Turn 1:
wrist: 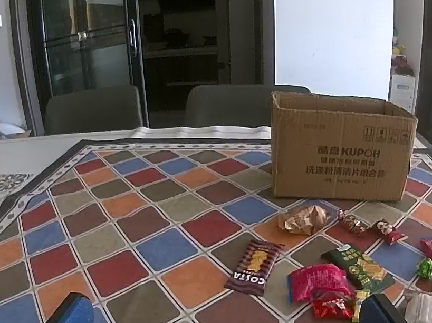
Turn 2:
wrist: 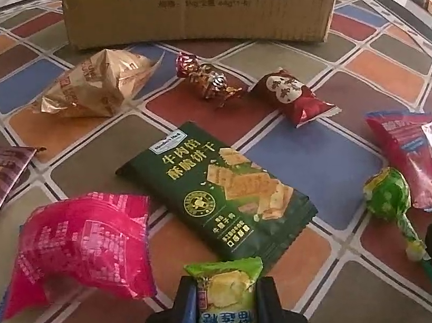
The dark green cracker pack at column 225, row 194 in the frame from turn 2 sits 146 millimeters from the camera.
